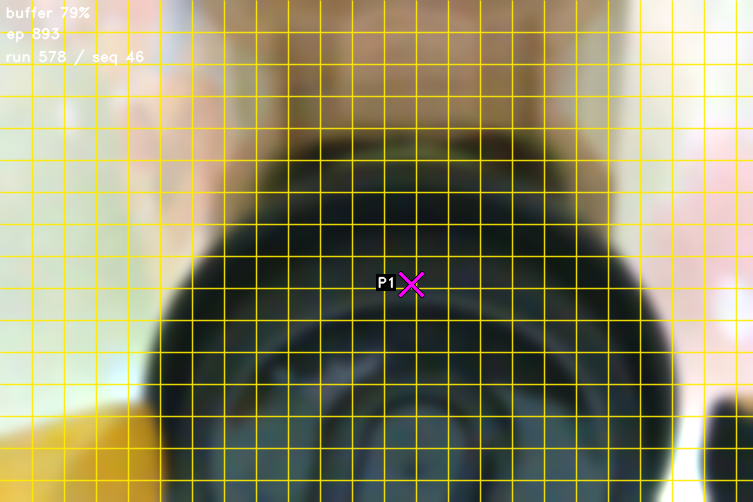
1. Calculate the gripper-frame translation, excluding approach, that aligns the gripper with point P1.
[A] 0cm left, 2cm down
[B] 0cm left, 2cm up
[B] 0cm left, 2cm up
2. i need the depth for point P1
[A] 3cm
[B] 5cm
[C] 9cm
[C] 9cm
